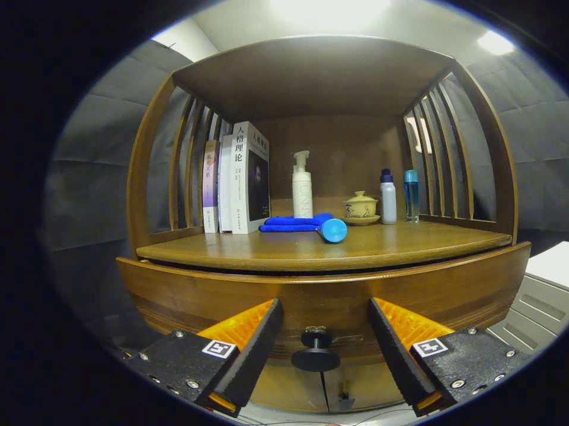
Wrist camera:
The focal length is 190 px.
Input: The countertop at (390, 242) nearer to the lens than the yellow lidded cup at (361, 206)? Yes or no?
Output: yes
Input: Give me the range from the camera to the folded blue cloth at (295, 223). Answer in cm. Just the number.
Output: 37.7
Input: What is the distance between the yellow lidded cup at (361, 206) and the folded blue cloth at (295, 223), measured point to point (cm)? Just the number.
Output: 14.1
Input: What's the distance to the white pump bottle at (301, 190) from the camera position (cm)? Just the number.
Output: 41.6
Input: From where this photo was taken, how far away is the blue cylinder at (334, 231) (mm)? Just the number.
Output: 231
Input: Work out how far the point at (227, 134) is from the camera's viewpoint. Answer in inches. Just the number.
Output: 20.8
